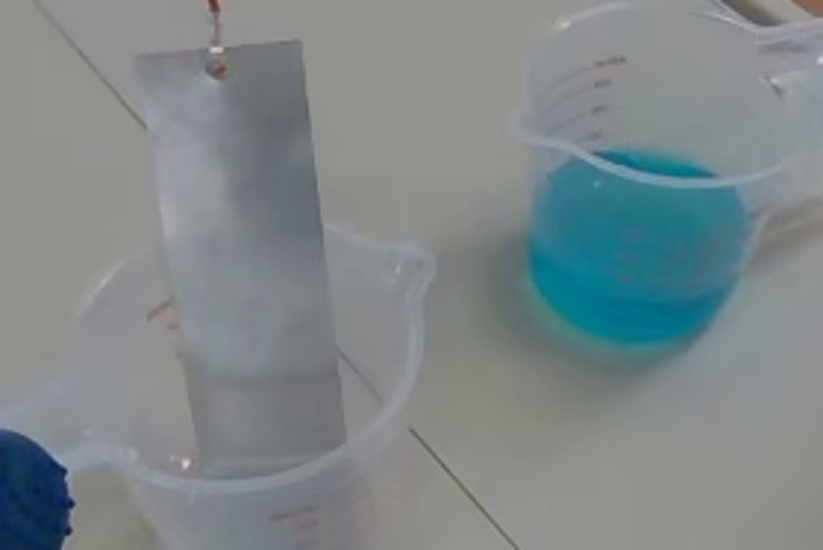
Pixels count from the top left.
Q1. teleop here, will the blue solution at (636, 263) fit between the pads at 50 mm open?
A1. no

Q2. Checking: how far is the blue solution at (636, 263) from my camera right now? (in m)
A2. About 0.375 m from the camera.

